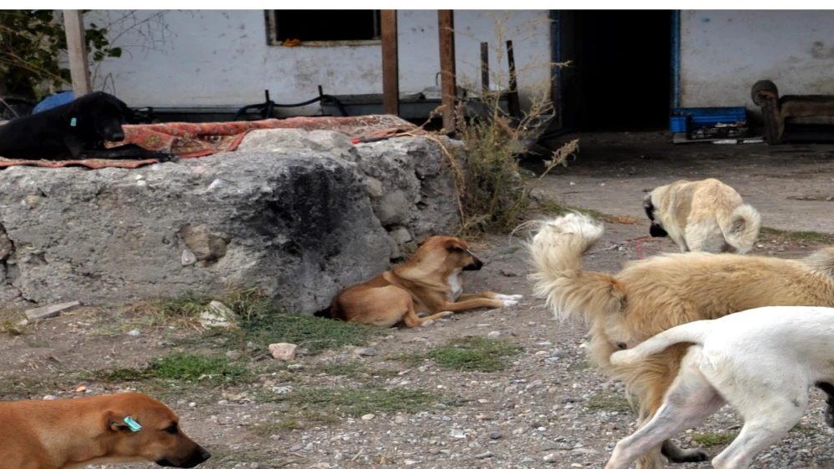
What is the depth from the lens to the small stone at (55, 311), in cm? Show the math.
Edge pixels: (25, 317), (80, 304)
Real size across the view ≈ 37.1 cm
Size in the image = √((80 − 25)² + (317 − 304)²) = 57 px
Focal length ≈ 1070 px
Distance = focal length × real size / size in the image = 1070 × 37.1 / 57 = 696.4 cm
